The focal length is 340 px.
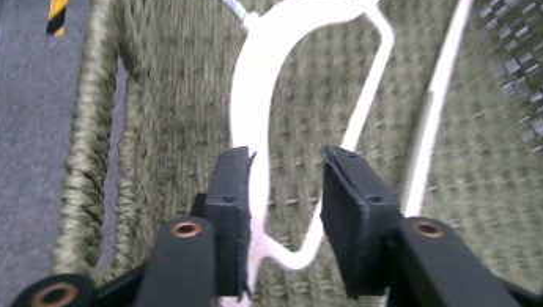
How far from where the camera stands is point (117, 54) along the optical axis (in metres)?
0.097

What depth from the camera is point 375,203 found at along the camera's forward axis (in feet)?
0.246

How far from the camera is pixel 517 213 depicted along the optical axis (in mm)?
215

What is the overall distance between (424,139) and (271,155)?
0.320 feet

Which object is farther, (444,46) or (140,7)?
(444,46)

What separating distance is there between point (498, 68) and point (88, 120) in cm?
28.4

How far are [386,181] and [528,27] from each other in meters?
0.151

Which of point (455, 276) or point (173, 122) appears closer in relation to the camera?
point (455, 276)

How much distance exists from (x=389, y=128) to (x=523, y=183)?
90 mm

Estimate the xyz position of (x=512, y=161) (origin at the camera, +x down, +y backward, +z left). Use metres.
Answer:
(0.005, -0.230, -0.156)

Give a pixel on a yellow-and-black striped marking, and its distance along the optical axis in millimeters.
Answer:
(57, 8), 992 millimeters

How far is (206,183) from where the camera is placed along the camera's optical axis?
0.196 m

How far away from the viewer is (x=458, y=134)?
0.234m

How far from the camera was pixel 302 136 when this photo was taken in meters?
0.217

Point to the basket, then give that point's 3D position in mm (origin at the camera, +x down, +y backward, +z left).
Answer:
(87, 162), at (2, -79, 44)

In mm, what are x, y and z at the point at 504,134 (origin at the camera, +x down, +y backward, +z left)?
(-13, -238, -157)

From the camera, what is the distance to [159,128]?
7.79 inches

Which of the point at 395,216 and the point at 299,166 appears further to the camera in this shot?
the point at 299,166

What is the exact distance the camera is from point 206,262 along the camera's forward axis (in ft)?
0.197
